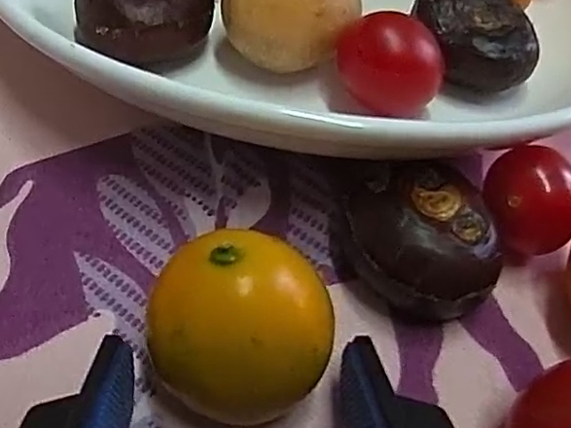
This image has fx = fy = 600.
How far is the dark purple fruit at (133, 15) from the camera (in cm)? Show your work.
True size ≈ 4.0 cm
Edges: (75, 12), (212, 20)
Size in pixels = sqrt((212 - 75)^2 + (20 - 12)^2) = 137 px
Depth = focal length * true size / size in pixels = 600 * 4.0 / 137 = 17.5 cm
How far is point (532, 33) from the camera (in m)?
0.166
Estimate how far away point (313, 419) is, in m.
0.122
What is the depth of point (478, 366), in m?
0.131
